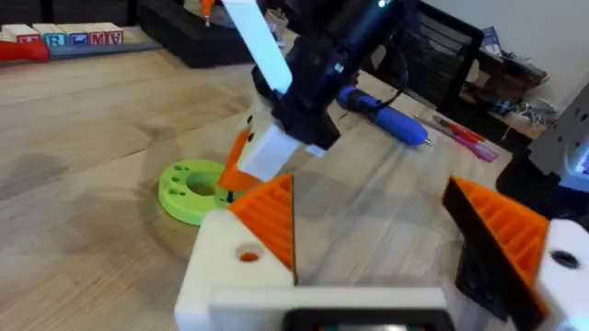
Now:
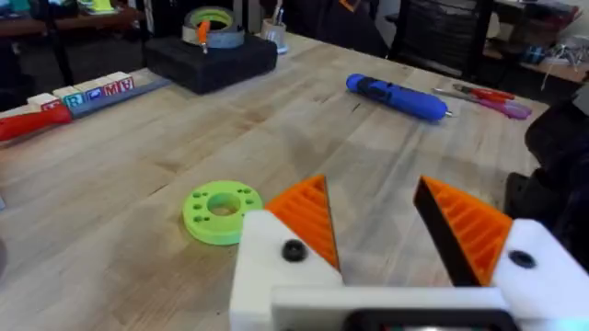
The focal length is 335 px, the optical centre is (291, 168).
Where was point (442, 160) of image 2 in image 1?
[416, 183]
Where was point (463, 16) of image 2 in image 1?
[448, 55]
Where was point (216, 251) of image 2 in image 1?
[187, 228]
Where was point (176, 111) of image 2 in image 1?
[164, 78]
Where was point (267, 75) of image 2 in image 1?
hidden
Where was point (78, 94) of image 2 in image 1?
[61, 34]
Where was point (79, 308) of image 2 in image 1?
[28, 260]
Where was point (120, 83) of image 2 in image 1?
[108, 34]
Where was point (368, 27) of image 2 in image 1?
hidden
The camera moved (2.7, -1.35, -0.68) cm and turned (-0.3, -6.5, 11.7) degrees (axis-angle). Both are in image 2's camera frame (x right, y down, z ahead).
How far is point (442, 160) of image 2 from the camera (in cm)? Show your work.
In image 1: (416, 183)
Lens distortion: small
With the camera's turn undone = (416, 183) rotated by (0.3, 6.5, -11.7) degrees = (461, 151)
Disparity in x = 461 - 442 = 19 px
Pixels from centre = 461 - 291 = 170 px
Depth = (focal length * move right - pixels from centre * move ahead) / disparity = (335 * 2.7 - 170 * (-0.68)) / 19 = (904.5 - (-115.6)) / 19 = 1020.1 / 19 = 53.7 cm
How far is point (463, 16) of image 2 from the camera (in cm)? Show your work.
In image 1: (448, 55)
Lens distortion: small
With the camera's turn undone = (448, 55) rotated by (0.3, 6.5, -11.7) degrees = (468, 11)
Disparity in x = 468 - 463 = 5 px, too small to triangulate
Depth by eye: about 158.7 cm
